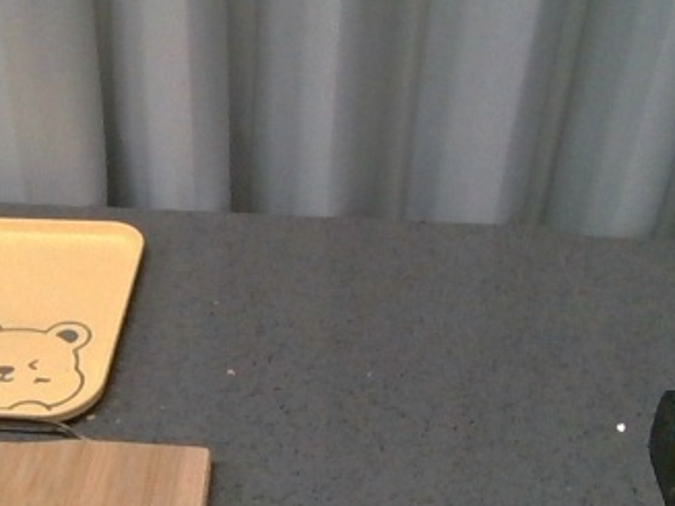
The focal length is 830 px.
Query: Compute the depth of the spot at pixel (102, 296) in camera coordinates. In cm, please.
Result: Approx. 59.3 centimeters.
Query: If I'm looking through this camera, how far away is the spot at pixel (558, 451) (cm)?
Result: Approx. 50.3 centimeters.
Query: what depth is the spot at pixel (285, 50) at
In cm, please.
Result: Approx. 68.2 centimeters.
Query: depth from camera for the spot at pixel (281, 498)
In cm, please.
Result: Approx. 45.2 centimeters.
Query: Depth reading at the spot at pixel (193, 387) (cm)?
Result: Approx. 52.2 centimeters.
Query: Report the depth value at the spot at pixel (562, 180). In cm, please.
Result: Approx. 76.8 centimeters.
